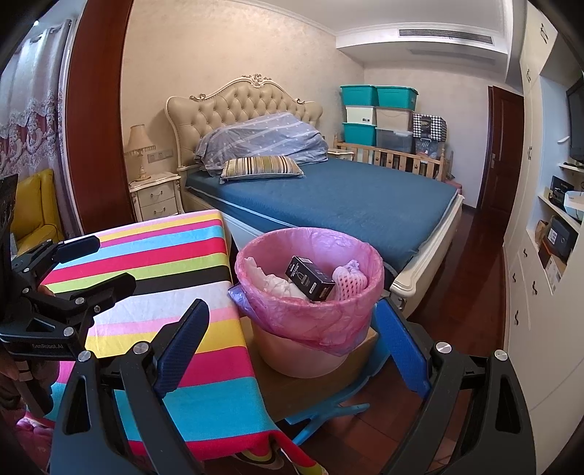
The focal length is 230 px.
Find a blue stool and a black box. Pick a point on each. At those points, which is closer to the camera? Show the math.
Blue stool: pixel (328, 406), depth: about 49.9 cm
Black box: pixel (310, 279), depth: about 37.0 cm
Compare the depths: 37.0 < 49.9
Closer: black box
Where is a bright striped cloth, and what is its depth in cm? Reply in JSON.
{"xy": [164, 255], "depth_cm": 40.3}
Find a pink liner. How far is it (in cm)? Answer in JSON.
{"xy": [310, 318], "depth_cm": 26.1}
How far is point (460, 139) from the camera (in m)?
2.57
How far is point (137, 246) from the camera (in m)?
0.44
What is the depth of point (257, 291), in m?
0.28
